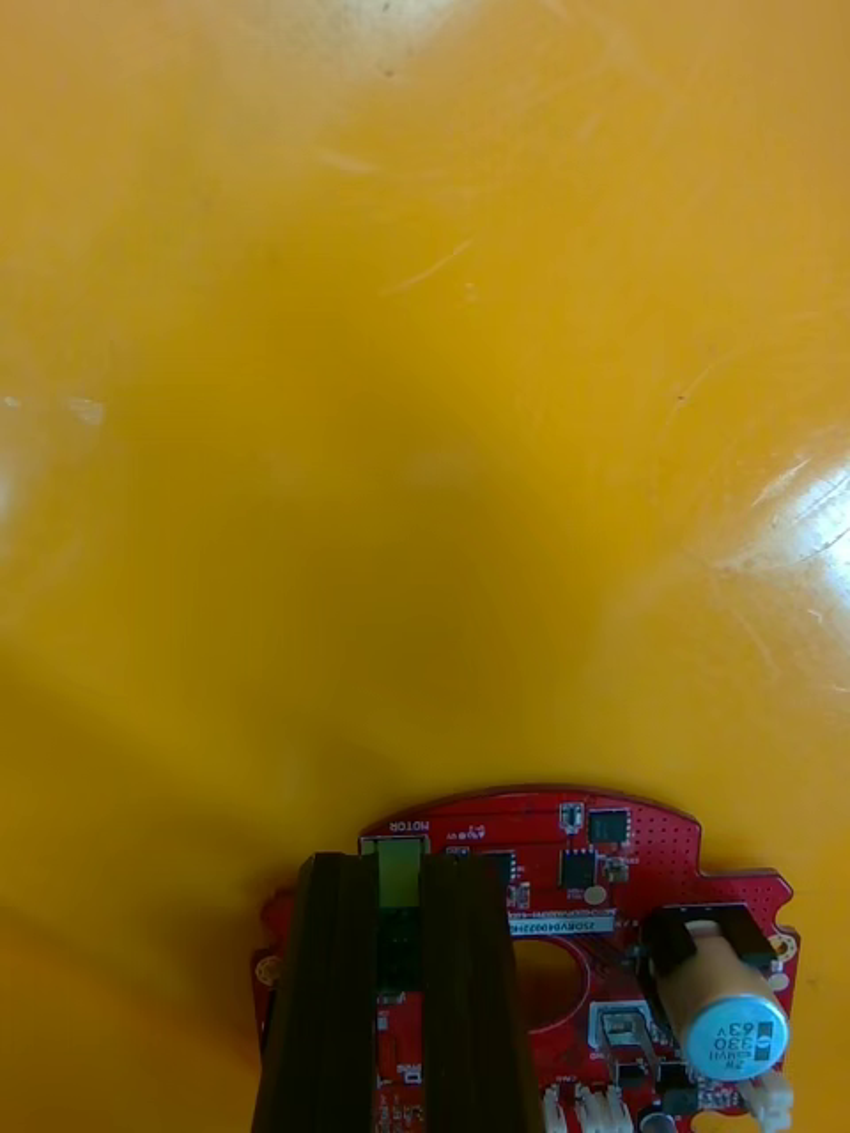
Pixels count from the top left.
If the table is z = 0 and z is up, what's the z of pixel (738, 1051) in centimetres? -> Relative to the table, the height of pixel (738, 1051) is 2.0 cm.
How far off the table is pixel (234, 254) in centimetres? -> Measured up from the table, pixel (234, 254) is at 0.0 cm.
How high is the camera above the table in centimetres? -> The camera is 8.2 cm above the table.
